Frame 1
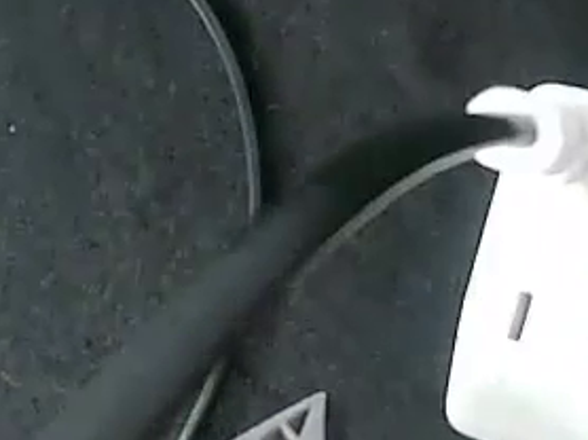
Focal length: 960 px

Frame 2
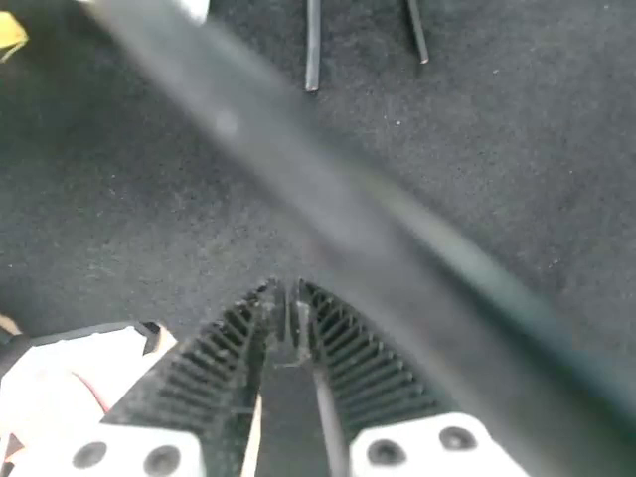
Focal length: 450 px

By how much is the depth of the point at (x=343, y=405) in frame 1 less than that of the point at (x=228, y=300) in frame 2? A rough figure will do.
35 mm
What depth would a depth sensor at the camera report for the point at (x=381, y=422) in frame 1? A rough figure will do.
~154 mm
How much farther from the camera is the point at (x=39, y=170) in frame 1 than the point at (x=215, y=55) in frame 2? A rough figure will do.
38 mm
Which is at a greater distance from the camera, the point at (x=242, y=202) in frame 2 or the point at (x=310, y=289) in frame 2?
The point at (x=242, y=202) in frame 2
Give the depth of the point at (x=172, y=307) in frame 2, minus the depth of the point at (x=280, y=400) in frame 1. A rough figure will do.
27 mm
